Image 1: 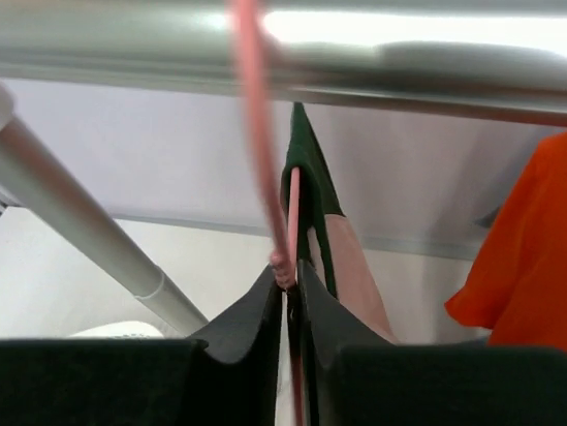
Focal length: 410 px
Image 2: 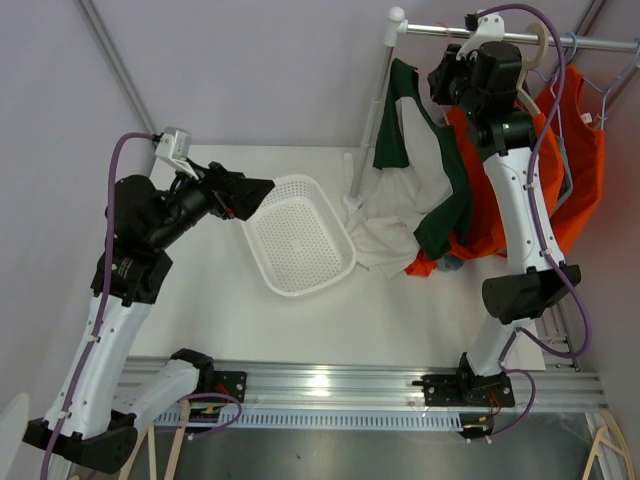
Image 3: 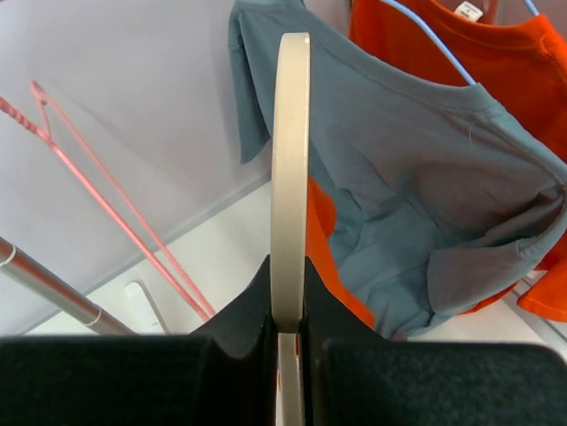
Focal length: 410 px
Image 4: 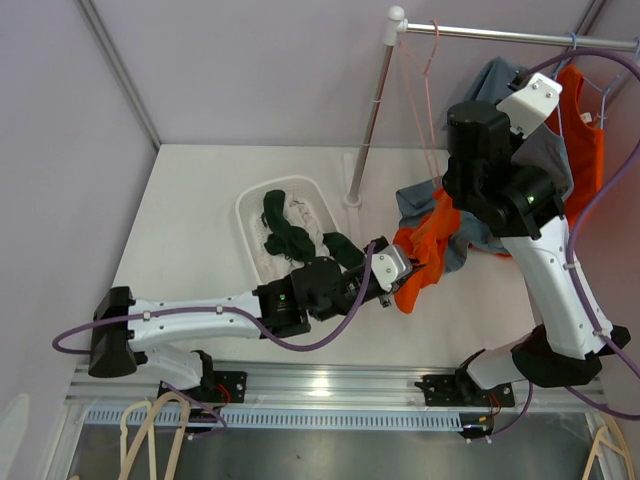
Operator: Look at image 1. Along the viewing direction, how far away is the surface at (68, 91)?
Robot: 51.1 centimetres.
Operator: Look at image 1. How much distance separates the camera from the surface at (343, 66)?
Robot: 6.3 centimetres.
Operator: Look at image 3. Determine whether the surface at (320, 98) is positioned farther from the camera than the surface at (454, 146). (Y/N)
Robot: Y.
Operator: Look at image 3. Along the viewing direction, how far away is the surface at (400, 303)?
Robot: 56.9 centimetres.
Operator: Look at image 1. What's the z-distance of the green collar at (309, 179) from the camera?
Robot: 19.8 centimetres.
